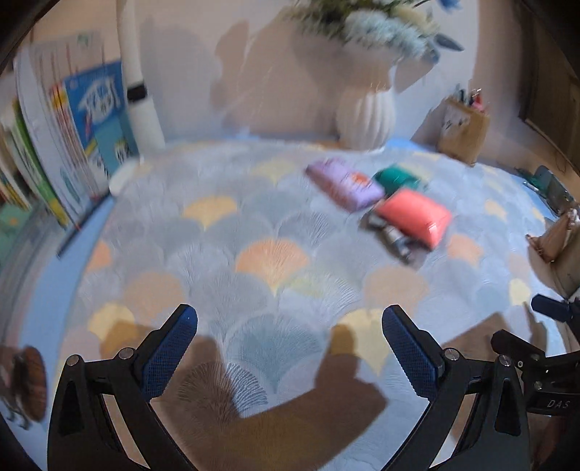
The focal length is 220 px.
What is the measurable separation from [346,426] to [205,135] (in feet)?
1.434

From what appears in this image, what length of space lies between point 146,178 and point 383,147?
0.345 metres

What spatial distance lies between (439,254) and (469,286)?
0.044 meters

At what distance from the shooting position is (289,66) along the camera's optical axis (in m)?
0.273

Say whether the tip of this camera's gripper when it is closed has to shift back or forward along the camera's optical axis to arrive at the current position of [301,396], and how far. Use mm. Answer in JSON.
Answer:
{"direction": "back", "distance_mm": 24}

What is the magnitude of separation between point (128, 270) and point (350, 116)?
319 mm

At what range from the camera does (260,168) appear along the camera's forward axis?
261 mm

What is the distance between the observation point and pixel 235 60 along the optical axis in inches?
10.16

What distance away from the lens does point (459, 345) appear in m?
0.115

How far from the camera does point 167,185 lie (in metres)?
0.237

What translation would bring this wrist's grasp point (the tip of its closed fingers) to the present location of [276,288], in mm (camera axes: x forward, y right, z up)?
(25, -7, 1)

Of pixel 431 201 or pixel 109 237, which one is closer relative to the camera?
pixel 431 201

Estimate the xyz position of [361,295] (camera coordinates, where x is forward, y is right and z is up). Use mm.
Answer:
(150, 53, -39)

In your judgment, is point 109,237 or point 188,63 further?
point 188,63

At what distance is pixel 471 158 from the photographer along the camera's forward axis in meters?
0.292

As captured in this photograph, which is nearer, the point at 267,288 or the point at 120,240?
the point at 267,288

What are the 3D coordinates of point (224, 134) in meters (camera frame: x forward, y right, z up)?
(0.357, -0.113, 0.193)

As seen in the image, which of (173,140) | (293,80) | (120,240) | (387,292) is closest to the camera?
(387,292)

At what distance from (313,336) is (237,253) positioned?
0.289ft

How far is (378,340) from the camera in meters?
0.127

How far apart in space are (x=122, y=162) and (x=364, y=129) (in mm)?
403

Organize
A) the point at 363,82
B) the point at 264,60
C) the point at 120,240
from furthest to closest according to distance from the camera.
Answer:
the point at 264,60 → the point at 363,82 → the point at 120,240

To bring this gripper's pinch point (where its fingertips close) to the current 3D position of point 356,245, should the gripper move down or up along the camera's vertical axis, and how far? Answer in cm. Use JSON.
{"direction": "up", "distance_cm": 3.2}

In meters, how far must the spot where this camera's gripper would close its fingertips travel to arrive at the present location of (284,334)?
0.024

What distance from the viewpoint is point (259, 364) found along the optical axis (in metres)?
0.120

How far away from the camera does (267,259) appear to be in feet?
0.568

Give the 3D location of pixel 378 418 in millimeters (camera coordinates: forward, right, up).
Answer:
(92, 53, -104)
